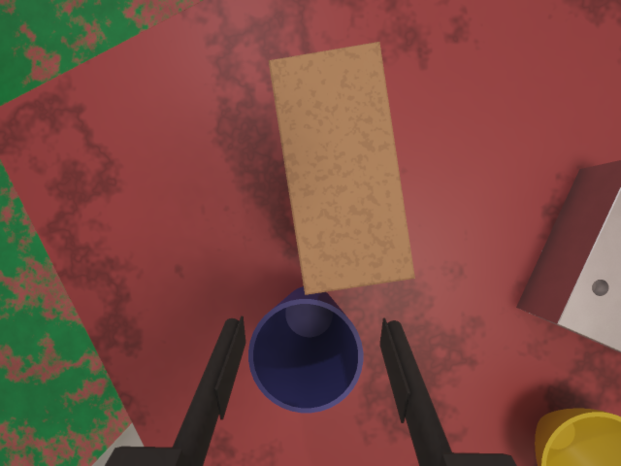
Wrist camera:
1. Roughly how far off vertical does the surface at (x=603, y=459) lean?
Approx. 35°
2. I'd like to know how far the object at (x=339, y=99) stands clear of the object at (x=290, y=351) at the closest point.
Approx. 1.5 centimeters
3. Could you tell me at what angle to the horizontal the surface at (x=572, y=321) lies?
Approx. 0°
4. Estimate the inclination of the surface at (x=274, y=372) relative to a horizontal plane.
Approx. 83°
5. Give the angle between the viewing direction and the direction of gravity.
Approx. 2°
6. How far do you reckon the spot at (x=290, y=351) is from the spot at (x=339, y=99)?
Approx. 18.8 centimeters
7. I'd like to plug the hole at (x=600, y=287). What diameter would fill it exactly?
Approx. 1.2 centimeters
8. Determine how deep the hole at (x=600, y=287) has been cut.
Approx. 1.0 centimeters
